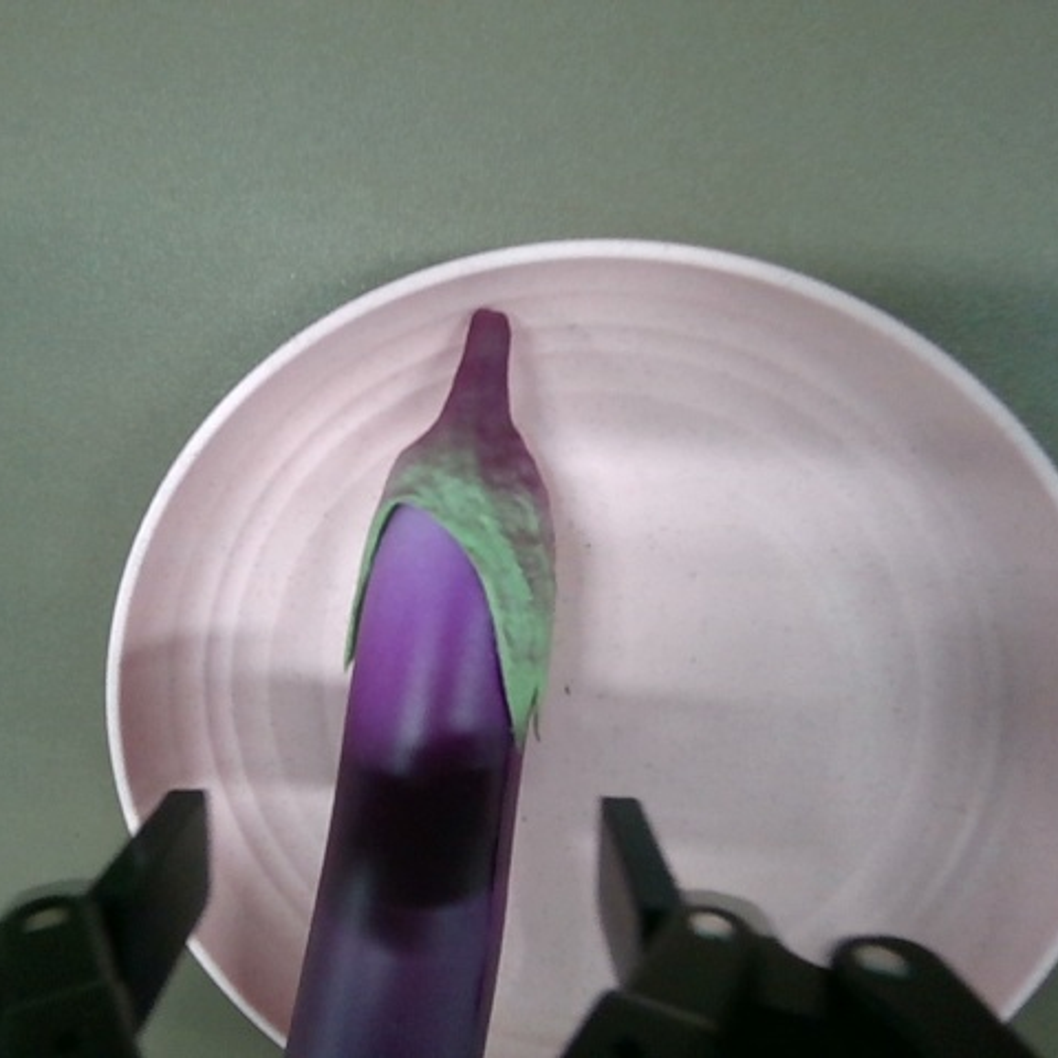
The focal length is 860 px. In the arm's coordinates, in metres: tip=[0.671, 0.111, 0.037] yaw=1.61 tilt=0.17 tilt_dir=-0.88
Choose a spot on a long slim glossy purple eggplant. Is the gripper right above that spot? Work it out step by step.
Long slim glossy purple eggplant: at (428, 770)
Going straight down, the gripper lands at: (403, 861)
Gap right in the picture ≈ 0.007 m
Gap up in the picture ≈ 0.021 m
Picture right, in the arm's axes = (cos(yaw), sin(yaw)) = (cos(1.61), sin(1.61)) = (-0.039, 0.999)
Picture up, in the arm's axes = (-sin(yaw), cos(yaw)) = (-0.999, -0.039)
Move = gap right × picture right + gap up × picture up = 0.007 × (-0.039, 0.999) + 0.021 × (-0.999, -0.039) = (-0.021, 0.006) m
Target = tip + move = (0.671, 0.111) + (-0.021, 0.006) = (0.650, 0.117) m
Distance to move = √((-0.021)² + 0.006²) = 0.022 m
Lined up (within 0.02 m)? 0.022 ≥ 0.02, so no
